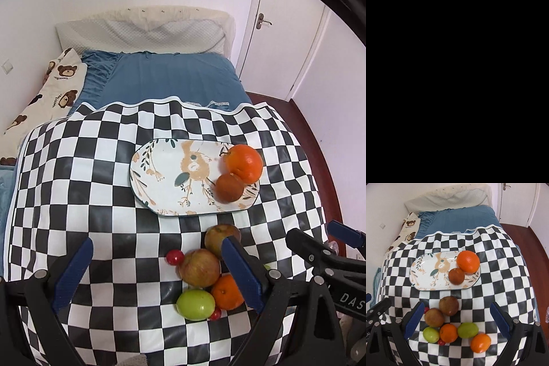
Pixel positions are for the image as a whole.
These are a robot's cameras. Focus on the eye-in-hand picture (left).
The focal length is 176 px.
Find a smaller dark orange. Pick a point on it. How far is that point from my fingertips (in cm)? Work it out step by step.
Where the fingertips would meet: at (156, 233), depth ≈ 13.1 cm
Smaller dark orange: at (229, 188), depth ≈ 29.9 cm
Forward = object depth − fingertip depth = 29.9 − 13.1 = 16.8 cm
Right of the fingertips ≈ 13.1 cm
Down from the fingertips ≈ -3.3 cm
Distance = √(forward² + right² + down²) = √(16.8² + 13.1² + (-3.3)²) = 21.6 cm
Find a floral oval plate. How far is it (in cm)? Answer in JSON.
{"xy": [170, 176], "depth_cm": 33.9}
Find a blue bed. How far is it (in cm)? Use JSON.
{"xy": [164, 76], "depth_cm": 102.9}
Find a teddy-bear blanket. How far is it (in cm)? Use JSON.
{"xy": [49, 88], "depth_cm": 91.5}
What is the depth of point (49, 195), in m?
0.27
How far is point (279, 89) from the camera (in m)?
1.53
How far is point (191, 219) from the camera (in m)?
0.31
